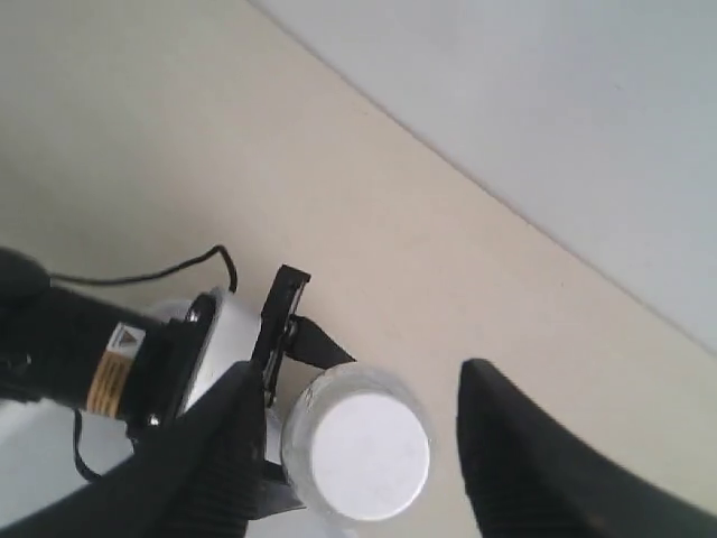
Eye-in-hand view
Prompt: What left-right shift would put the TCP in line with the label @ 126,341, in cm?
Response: left: 12 cm

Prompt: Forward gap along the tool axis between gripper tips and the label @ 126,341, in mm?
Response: 147 mm

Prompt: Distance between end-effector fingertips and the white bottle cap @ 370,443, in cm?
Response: 5 cm

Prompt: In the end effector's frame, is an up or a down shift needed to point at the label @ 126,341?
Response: down

